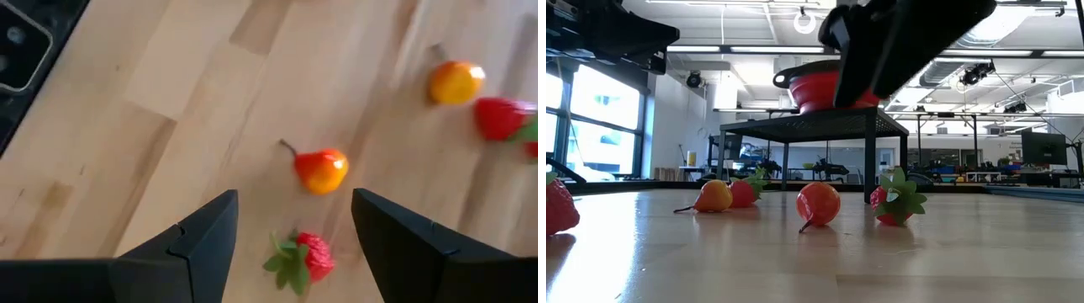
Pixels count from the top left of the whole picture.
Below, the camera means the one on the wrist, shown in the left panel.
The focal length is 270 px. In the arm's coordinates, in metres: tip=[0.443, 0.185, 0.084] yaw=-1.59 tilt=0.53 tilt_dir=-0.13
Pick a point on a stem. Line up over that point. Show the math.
Stem: at (288, 146)
Where the gripper would land: (281, 197)
Gap right in the picture ~ 0.005 m
Gap up in the picture ~ 0.036 m
Picture right, in the arm's axes = (cos(yaw), sin(yaw)) = (cos(-1.59), sin(-1.59)) = (-0.019, -1.000)
Picture up, in the arm's axes = (-sin(yaw), cos(yaw)) = (1.000, -0.019)
Move = gap right * picture right + gap up * picture up = 0.005 * (-0.019, -1.000) + 0.036 * (1.000, -0.019) = (0.036, -0.006) m
Goal = tip + move = (0.443, 0.185) + (0.036, -0.006) = (0.479, 0.179) m
Length of the move = sqrt(0.036**2 + (-0.006)**2) = 0.036 m
Lined up already (within 0.02 m)? 0.036 >= 0.02, so no
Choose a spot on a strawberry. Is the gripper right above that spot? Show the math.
Strawberry: at (304, 258)
Where the gripper would land: (281, 197)
Gap right in the picture ~ 0.012 m
Gap up in the picture ~ -0.037 m
Picture right, in the arm's axes = (cos(yaw), sin(yaw)) = (cos(-1.59), sin(-1.59)) = (-0.019, -1.000)
Picture up, in the arm's axes = (-sin(yaw), cos(yaw)) = (1.000, -0.019)
Move = gap right * picture right + gap up * picture up = 0.012 * (-0.019, -1.000) + (-0.037) * (1.000, -0.019) = (-0.037, -0.011) m
Goal = tip + move = (0.443, 0.185) + (-0.037, -0.011) = (0.406, 0.174) m
Length of the move = sqrt((-0.037)**2 + (-0.011)**2) = 0.039 m
Lined up (within 0.02 m)? 0.039 >= 0.02, so no
